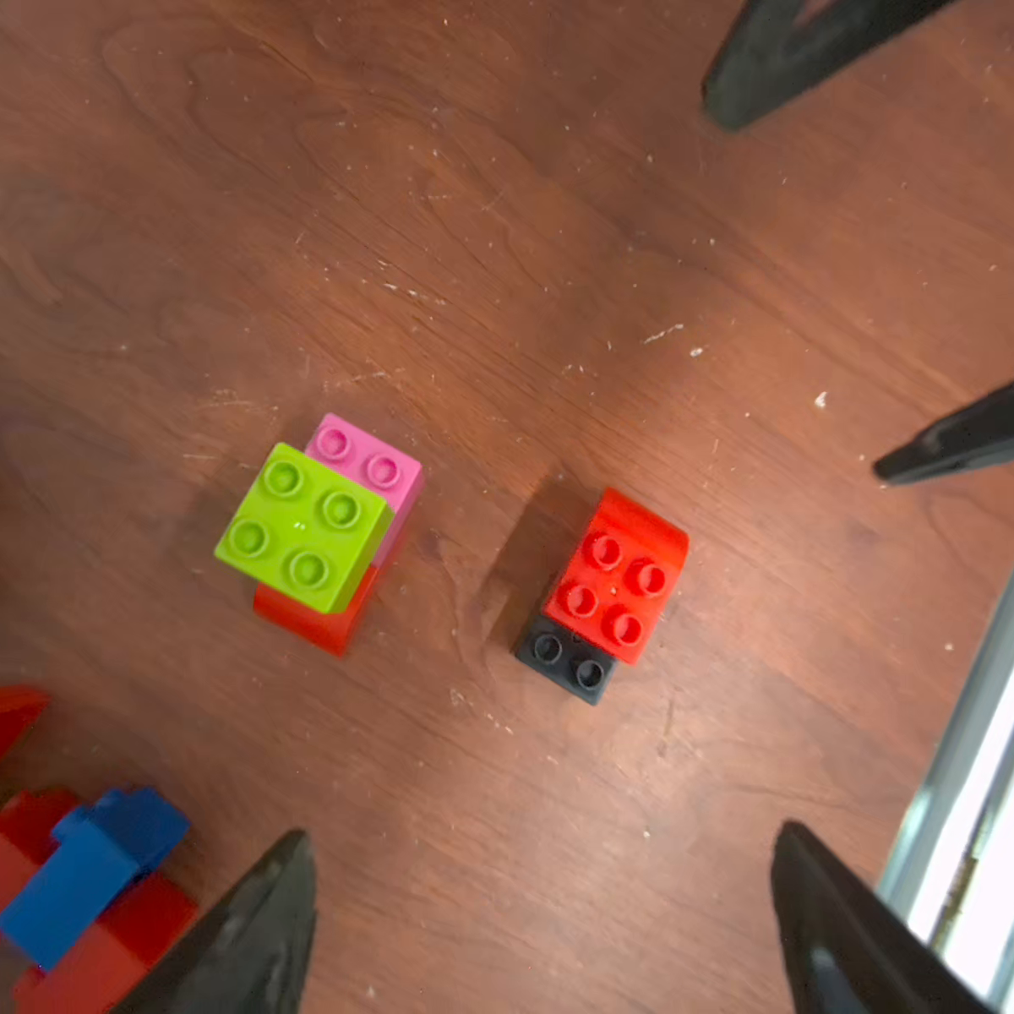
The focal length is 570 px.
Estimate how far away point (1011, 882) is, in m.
0.217
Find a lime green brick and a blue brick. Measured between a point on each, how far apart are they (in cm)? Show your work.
Lime green brick: at (305, 533), depth ≈ 14.7 cm
Blue brick: at (119, 836), depth ≈ 15.7 cm
Gap in the image plane ≈ 9.7 cm
Depth gap = 15.7 - 14.7 = 1.0 cm
Total distance = √(gap in the image plane² + depth gap²) = √(9.7² + 1.0²) = 9.8 cm
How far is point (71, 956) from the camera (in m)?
0.149
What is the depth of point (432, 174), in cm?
22.7
